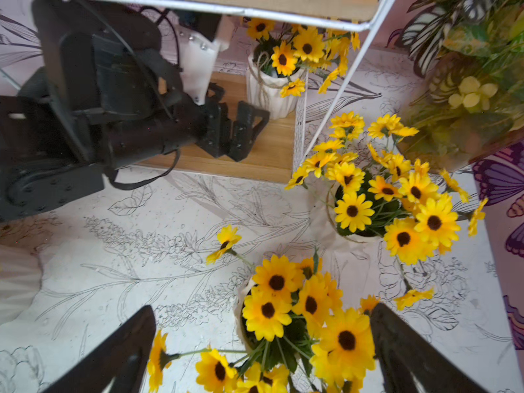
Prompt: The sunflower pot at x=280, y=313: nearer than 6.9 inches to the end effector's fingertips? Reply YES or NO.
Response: YES.

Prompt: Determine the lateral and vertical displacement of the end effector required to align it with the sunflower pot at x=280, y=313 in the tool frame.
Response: 0.5 inches right, 2.9 inches down.

